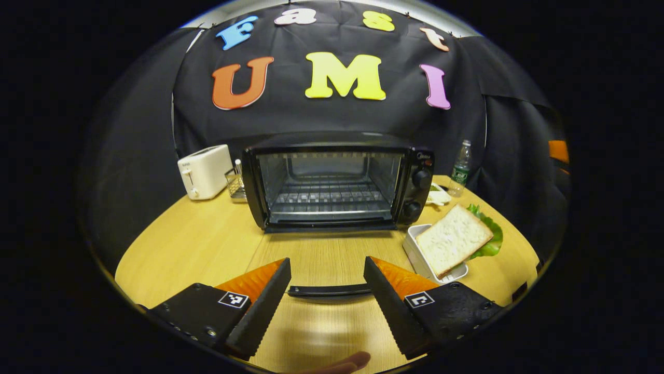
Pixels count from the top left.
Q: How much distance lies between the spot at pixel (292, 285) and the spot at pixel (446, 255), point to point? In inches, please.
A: 9.2in
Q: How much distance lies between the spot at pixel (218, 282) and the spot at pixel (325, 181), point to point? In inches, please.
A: 15.5in
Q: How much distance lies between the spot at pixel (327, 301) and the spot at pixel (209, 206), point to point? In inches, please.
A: 17.4in
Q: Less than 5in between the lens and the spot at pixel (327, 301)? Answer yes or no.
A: No
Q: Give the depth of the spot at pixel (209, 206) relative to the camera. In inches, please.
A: 16.0in
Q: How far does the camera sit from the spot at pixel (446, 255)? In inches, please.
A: 7.0in
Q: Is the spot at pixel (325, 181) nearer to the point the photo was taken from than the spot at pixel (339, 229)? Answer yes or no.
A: No
